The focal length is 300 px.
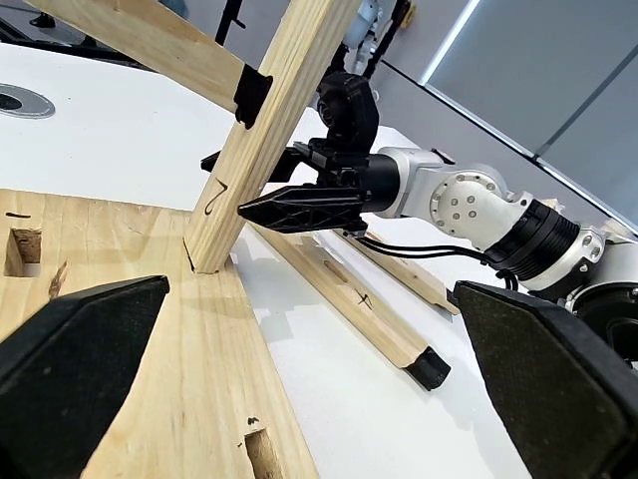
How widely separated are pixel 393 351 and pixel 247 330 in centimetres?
13.4

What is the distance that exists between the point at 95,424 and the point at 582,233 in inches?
12.19

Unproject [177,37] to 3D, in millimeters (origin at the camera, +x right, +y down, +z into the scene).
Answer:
(-69, -110, 149)

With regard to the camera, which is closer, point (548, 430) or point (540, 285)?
point (548, 430)

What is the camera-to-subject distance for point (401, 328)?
27.2cm

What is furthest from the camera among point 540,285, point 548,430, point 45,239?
point 540,285

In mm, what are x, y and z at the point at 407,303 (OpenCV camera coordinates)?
(103, 49, 352)

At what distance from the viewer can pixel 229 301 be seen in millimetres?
198

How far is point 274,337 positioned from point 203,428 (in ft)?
0.286

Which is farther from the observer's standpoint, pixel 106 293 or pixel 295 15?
pixel 295 15

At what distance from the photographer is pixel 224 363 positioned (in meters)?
0.166

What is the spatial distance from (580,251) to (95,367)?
0.978ft

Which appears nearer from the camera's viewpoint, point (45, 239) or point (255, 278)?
point (45, 239)

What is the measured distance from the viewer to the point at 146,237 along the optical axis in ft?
0.664

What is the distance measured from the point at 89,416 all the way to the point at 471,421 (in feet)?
0.954

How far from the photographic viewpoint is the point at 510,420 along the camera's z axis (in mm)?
69

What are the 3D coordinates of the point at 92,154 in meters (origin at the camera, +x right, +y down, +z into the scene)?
(-0.204, -0.097, 0.273)

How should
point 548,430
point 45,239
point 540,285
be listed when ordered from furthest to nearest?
point 540,285 > point 45,239 > point 548,430

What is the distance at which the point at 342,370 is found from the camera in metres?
0.232

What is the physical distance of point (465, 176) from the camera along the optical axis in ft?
0.806

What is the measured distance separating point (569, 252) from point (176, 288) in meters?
0.284

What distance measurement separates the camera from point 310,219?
0.198 meters

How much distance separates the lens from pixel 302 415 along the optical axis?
19.1 cm
